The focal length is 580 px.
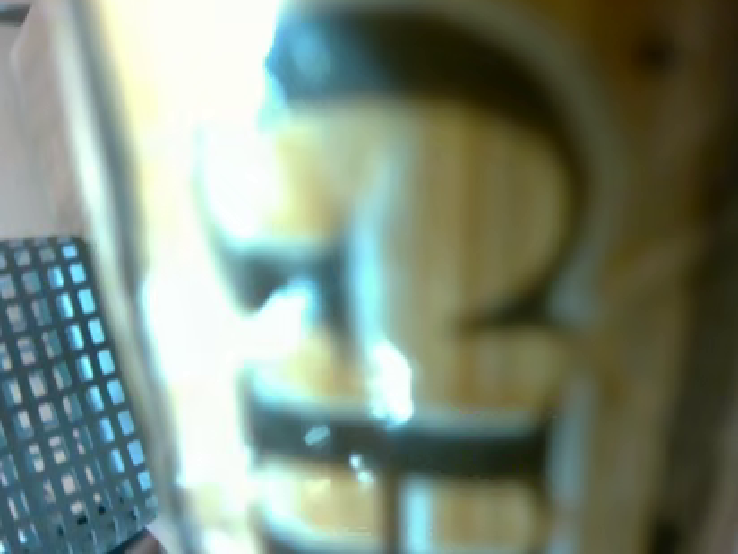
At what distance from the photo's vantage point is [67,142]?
2.659 feet

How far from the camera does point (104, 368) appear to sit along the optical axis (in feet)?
2.329

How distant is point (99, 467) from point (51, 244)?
0.254 metres

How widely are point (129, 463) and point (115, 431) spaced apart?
42 millimetres

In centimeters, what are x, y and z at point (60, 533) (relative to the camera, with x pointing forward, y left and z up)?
(66.3, 32.3, -27.0)

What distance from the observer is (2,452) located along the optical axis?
64.0 cm

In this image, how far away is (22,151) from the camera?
1016 millimetres

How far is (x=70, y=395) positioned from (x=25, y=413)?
4.3cm

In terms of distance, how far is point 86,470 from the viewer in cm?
68.6

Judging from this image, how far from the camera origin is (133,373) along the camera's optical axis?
0.730 meters

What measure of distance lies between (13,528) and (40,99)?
564mm

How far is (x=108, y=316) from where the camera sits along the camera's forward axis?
718 millimetres

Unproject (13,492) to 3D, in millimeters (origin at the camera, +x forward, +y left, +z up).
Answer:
(643, 358, -218)

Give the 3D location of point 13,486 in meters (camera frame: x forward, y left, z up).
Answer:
(0.643, 0.358, -0.213)

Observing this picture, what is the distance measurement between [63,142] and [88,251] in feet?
0.681

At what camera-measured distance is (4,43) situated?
97.8 cm

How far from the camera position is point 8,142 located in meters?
1.004
